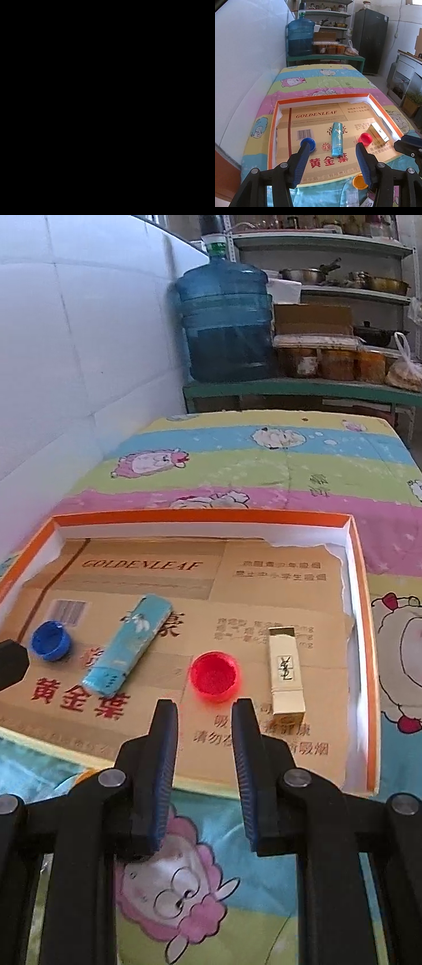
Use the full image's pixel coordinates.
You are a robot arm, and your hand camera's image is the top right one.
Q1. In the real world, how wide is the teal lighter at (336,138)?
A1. roughly 2.4 centimeters

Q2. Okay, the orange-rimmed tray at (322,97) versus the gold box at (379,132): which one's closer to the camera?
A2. the gold box

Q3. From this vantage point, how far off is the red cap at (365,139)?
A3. roughly 23.7 centimeters

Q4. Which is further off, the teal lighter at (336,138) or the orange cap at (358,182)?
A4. the teal lighter

